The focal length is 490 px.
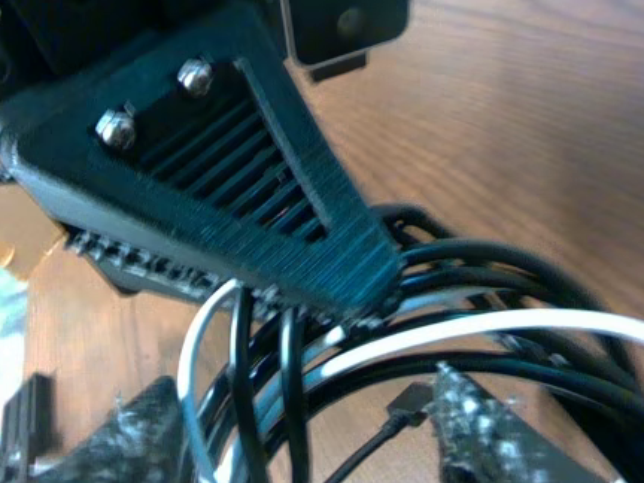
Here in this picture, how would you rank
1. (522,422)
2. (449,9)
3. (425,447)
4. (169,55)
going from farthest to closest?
(449,9), (425,447), (169,55), (522,422)

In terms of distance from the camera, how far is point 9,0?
0.087 metres

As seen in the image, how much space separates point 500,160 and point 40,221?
2.564 feet

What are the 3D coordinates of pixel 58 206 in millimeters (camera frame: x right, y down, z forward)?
(-50, -7, 89)

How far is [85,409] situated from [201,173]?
0.482 meters

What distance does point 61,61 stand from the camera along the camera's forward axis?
93mm

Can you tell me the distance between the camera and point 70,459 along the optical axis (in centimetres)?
6.2

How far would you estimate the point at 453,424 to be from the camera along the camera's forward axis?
8.5cm

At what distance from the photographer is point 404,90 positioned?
460mm

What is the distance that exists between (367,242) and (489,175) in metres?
0.279

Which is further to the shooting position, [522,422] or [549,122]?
[549,122]

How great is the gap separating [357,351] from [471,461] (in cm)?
2.7

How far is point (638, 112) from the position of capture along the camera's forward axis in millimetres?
300

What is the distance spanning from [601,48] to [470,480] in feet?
1.183

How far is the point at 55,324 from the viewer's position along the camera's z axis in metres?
0.643

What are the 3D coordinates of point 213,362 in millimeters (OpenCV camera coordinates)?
(-91, 102, 401)

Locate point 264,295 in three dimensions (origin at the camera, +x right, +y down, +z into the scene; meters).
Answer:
(-0.011, 0.010, 0.089)

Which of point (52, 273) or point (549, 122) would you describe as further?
point (52, 273)

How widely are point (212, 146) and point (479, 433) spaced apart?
6.7 cm

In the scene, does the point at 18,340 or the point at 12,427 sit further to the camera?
the point at 18,340

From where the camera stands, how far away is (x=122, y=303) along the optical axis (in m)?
0.559

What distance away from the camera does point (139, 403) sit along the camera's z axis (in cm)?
7.8

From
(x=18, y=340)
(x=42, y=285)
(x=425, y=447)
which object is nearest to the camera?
(x=425, y=447)
